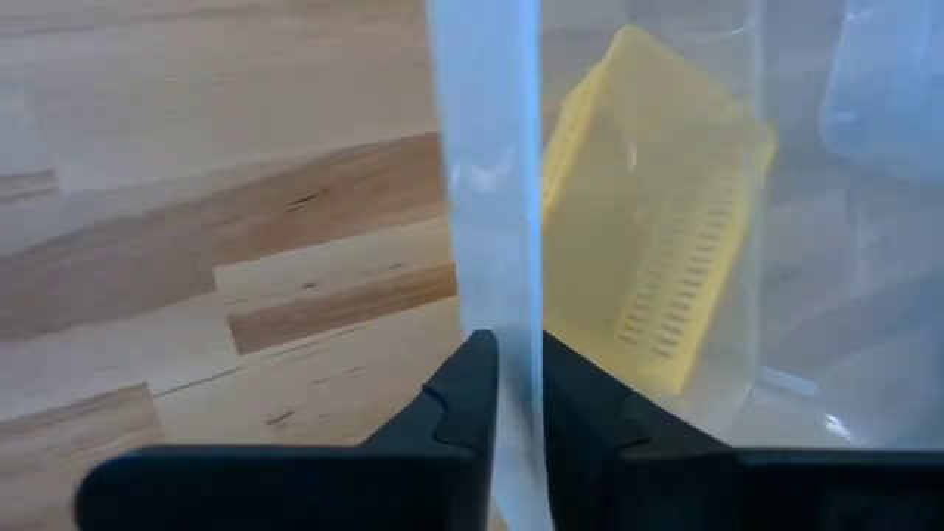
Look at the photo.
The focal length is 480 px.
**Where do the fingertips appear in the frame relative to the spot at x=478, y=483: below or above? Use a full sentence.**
In the frame, the fingertips are above the spot at x=478, y=483.

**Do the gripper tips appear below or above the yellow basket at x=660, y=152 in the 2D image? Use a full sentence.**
The gripper tips appear below the yellow basket at x=660, y=152 in the 2D image.

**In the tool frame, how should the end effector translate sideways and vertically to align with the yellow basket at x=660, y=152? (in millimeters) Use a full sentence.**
The alignment correction needed for the yellow basket at x=660, y=152 in the tool frame is 103 mm to the right and 23 mm up.

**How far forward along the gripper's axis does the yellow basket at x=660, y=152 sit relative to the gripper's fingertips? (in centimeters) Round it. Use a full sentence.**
In the pointing direction, the distance still to close between the jaws and the yellow basket at x=660, y=152 is 21 cm.

